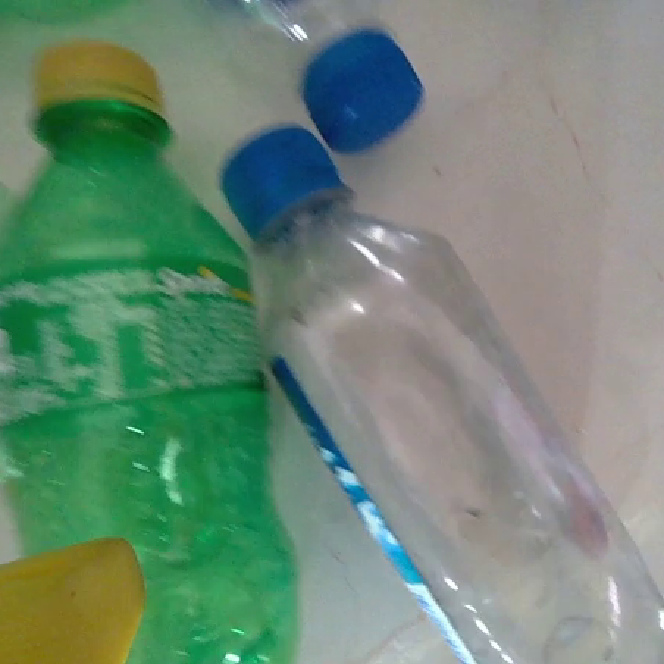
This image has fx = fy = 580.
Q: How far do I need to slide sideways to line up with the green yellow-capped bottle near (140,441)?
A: Left 5.7 cm
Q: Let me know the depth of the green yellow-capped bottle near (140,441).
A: About 11.4 cm
